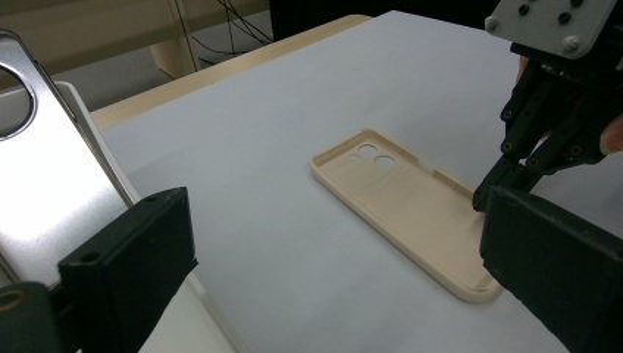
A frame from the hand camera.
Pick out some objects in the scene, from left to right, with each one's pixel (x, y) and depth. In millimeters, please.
1. silver metal plate: [56, 189]; 215 mm
2. beige phone case: [428, 215]; 246 mm

